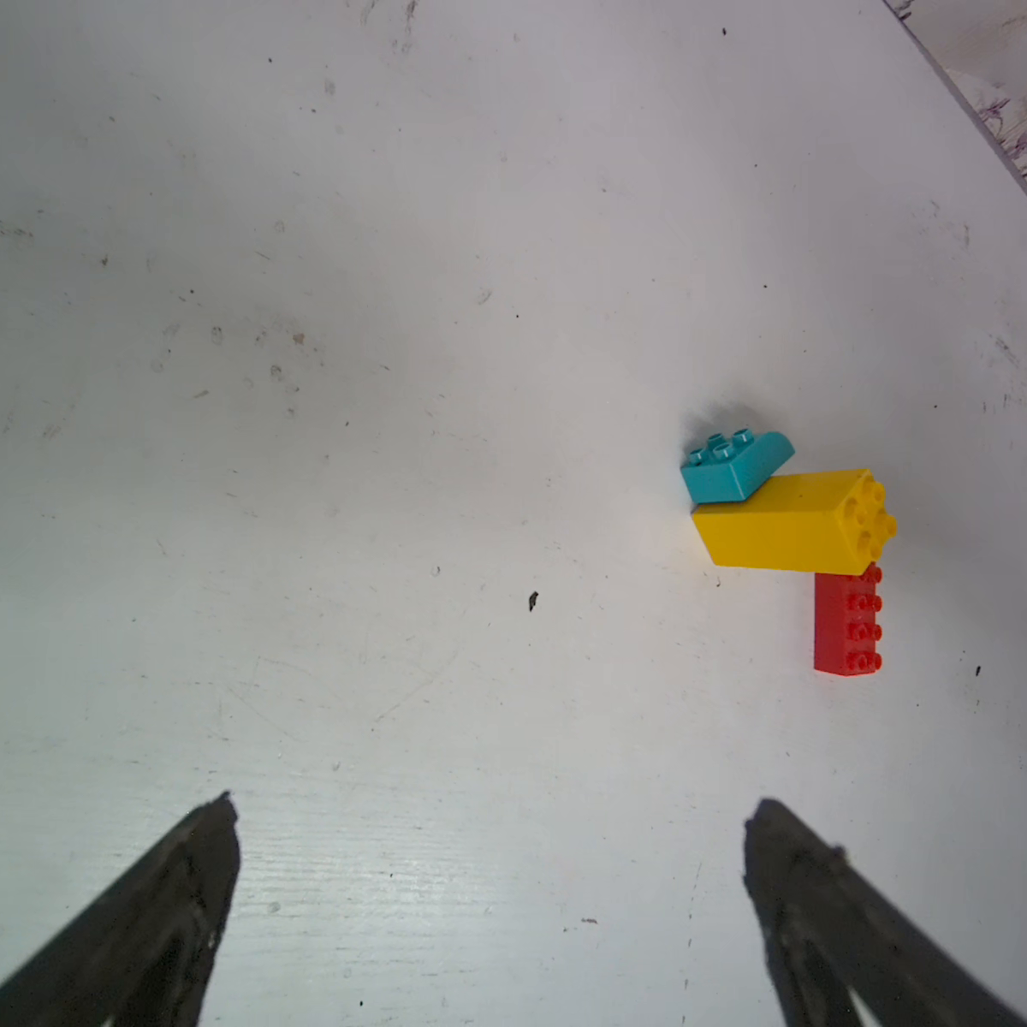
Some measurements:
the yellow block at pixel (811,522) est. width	1.7 inches
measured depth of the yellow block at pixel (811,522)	9.8 inches
